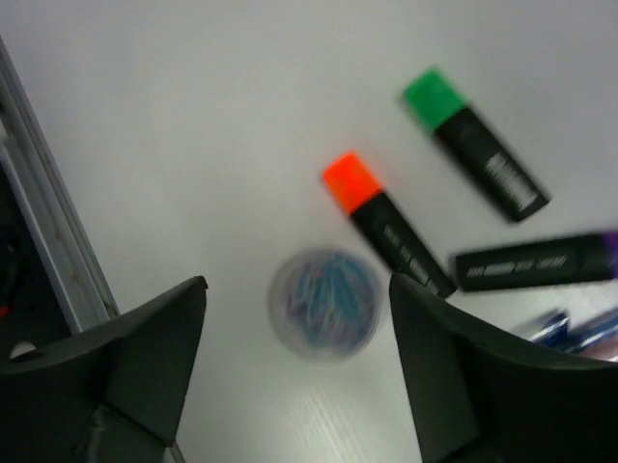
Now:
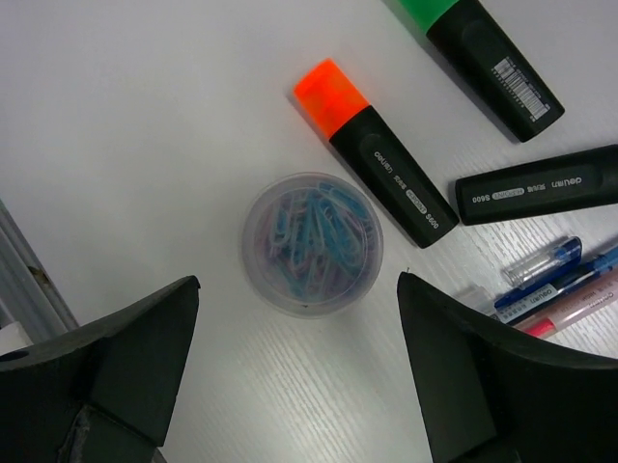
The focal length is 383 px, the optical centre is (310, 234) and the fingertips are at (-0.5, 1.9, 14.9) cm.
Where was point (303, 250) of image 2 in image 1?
[318, 307]
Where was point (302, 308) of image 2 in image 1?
[314, 354]
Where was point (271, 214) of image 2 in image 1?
[294, 277]
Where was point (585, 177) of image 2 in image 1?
[569, 258]
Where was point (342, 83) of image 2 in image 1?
[360, 170]
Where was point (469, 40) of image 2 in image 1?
[467, 138]
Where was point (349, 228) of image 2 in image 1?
[356, 291]
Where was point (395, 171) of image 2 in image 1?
[402, 243]
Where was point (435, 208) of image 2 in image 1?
[436, 276]
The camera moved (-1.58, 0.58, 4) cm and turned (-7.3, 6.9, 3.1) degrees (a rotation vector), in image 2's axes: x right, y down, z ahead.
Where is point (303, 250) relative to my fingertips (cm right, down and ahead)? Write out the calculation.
In image 1: (318, 307)
Lens distortion: small
Without the rotation = (318, 307) rotated by (7.3, -6.9, -3.1) degrees = (275, 258)
Shift in x = 275 - 303 = -28 px
Pixels from centre = 275 - 310 = -35 px
Depth = (focal length × move right - pixels from centre × move ahead) / shift = (383 × (-1.58) - (-35) × 4) / (-28) = (-605.14 - (-140)) / (-28) = -465.14 / (-28) = 16.6 cm
Right of the camera = (x - centre x) × depth / focal length = (303 - 310) × 16.6 / 383 = -0.3 cm
Down from the camera = (y - centre y) × depth / focal length = (250 - 234) × 16.6 / 383 = 0.7 cm
From the fingertips = (right, down, depth) - fingertips = (-0.3, 0.7, 16.6) - (-0.5, 1.9, 14.9) = (0.2, -1.2, 1.7) cm
Between the fingers? no
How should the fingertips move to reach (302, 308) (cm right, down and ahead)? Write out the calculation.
In image 1: (314, 354)
Lens distortion: small
Without the rotation = (314, 354) rotated by (7.3, -6.9, -3.1) degrees = (273, 303)
Shift in x = 273 - 302 = -29 px
Pixels from centre = 273 - 310 = -37 px
Depth = (focal length × move right - pixels from centre × move ahead) / shift = (383 × (-1.58) - (-37) × 4) / (-29) = (-605.14 - (-148)) / (-29) = -457.14 / (-29) = 15.8 cm
Right of the camera = (x - centre x) × depth / focal length = (302 - 310) × 15.8 / 383 = -0.3 cm
Down from the camera = (y - centre y) × depth / focal length = (308 - 234) × 15.8 / 383 = 3.1 cm
From the fingertips = (right, down, depth) - fingertips = (-0.3, 3.1, 15.8) - (-0.5, 1.9, 14.9) = (0.2, 1.2, 0.9) cm
Between the fingers? maybe
